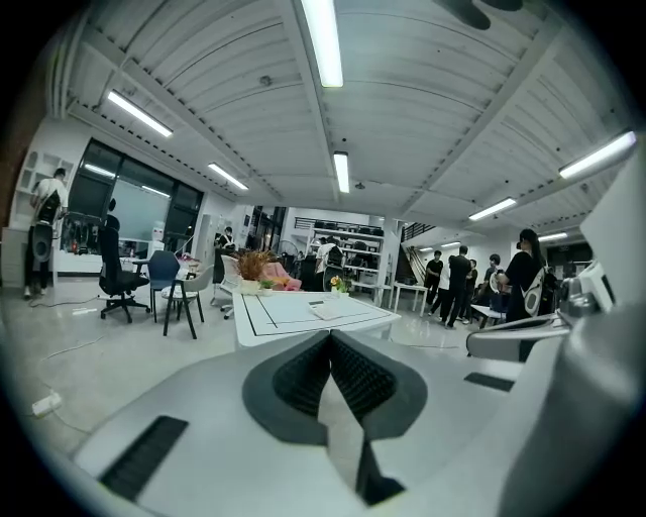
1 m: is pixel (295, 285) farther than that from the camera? Yes
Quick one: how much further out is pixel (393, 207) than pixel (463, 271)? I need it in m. ~1.45 m
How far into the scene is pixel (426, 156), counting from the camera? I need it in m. ~1.83 m
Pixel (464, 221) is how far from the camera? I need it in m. ~3.60 m
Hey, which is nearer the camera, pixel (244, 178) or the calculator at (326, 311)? The calculator at (326, 311)
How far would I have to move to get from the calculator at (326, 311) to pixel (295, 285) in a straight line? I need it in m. ~2.08 m
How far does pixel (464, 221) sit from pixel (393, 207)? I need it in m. ~2.37 m
